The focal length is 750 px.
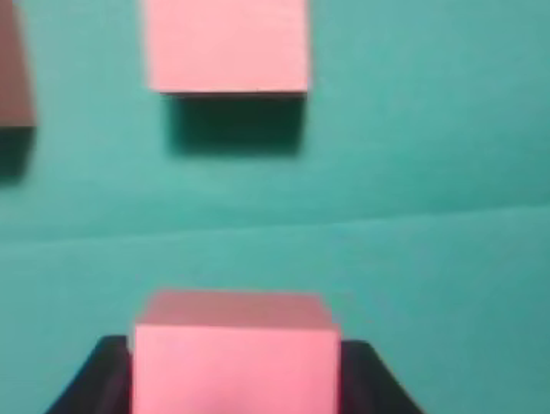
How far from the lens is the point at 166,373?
10.7 centimetres

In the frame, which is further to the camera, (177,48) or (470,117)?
(470,117)

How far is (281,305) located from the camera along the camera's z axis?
125mm

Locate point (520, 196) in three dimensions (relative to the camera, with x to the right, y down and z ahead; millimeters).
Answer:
(53, -2, 166)

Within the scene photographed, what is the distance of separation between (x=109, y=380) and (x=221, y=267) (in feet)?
0.233

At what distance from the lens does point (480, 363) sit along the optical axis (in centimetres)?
17.2

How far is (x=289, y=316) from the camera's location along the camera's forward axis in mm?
117

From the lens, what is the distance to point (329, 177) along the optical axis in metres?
0.167

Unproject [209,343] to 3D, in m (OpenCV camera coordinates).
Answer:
(-0.009, 0.019, 0.107)

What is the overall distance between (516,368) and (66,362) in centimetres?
10.2

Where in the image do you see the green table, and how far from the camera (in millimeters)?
(509,137), 164 millimeters

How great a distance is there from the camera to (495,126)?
0.164m

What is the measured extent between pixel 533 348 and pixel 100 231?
100mm

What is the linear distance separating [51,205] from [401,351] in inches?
3.38

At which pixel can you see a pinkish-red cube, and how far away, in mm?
(235, 410), 107 mm

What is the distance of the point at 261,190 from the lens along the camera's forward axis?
0.168m

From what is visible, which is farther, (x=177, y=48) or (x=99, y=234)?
(x=99, y=234)

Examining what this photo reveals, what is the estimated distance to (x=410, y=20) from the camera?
16.0cm

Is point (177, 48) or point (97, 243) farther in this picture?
point (97, 243)
